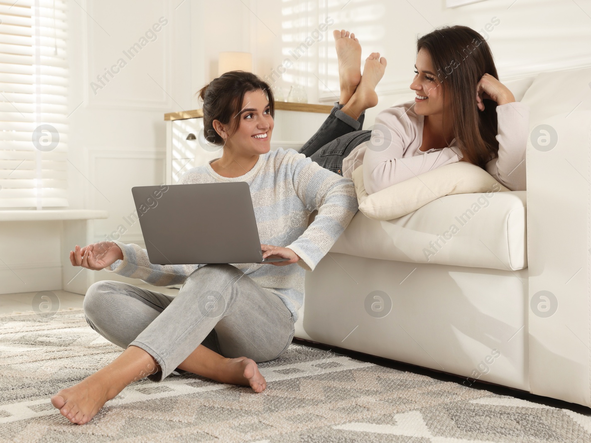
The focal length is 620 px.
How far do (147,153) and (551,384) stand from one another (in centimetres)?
296

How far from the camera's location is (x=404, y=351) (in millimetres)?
1538

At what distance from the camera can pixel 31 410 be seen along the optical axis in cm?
122

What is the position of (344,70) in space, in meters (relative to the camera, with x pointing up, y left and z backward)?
(0.52, -0.17, -2.13)

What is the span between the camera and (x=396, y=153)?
160 cm

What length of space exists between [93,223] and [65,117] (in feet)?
2.31

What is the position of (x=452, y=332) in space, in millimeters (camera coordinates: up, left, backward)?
(-252, -355, -1413)

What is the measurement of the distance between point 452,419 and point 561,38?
5.52 feet

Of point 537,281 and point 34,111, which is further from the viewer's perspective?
point 34,111

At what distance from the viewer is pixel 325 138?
210 centimetres

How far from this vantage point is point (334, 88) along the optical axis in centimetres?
344

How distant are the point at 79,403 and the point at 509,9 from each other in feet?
7.08

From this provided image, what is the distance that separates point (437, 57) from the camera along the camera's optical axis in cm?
155

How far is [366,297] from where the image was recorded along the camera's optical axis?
1.65m

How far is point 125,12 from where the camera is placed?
142 inches

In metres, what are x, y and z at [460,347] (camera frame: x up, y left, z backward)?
(-0.28, -0.37, -1.40)

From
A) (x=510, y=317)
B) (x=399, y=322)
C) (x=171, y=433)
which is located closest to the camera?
(x=171, y=433)

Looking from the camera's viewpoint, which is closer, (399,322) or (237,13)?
(399,322)

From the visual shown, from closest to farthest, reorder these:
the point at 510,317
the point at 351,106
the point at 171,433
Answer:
the point at 171,433, the point at 510,317, the point at 351,106

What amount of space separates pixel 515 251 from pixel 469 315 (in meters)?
0.20

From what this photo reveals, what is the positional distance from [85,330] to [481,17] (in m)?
1.97

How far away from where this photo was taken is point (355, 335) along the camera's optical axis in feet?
5.54
